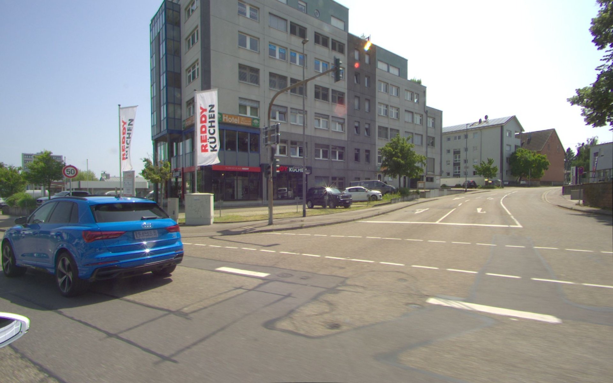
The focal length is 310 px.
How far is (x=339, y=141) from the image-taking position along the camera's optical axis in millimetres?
37969

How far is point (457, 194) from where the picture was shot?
150ft

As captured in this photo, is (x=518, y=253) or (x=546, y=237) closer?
(x=518, y=253)

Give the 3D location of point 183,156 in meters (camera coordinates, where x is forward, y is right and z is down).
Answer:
(32.23, -12.72, -4.03)

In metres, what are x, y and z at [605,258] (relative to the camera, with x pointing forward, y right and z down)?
(7.67, 7.31, 1.44)

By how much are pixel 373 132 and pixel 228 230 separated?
3167 cm

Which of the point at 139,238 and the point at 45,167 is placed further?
the point at 45,167

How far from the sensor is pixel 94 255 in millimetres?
4600

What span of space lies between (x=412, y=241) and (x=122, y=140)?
19.1 m

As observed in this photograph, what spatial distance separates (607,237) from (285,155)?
26.3 metres

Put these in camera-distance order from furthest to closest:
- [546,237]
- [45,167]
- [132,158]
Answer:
[45,167] > [132,158] > [546,237]

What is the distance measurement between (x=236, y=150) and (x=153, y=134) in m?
9.73

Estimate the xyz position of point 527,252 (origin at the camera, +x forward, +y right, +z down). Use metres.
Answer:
(8.43, 5.93, 1.43)

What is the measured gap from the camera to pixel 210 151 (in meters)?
17.8

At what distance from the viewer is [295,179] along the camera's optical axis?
122 feet

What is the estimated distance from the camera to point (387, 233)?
12.4 metres

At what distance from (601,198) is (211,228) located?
25356mm

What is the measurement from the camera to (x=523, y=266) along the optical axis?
6.87 meters

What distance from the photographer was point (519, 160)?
66.3 metres

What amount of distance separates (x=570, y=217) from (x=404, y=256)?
15090 millimetres

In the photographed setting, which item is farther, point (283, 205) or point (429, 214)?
point (283, 205)

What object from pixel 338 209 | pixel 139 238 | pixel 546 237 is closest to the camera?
pixel 139 238

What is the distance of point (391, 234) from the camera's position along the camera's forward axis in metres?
12.2
